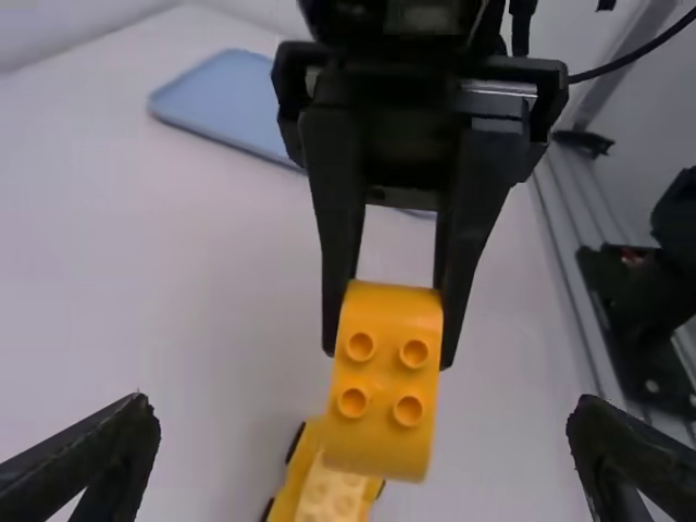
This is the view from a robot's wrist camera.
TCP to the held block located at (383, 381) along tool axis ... 0.025m
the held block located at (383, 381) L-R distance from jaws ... Right 0.007m
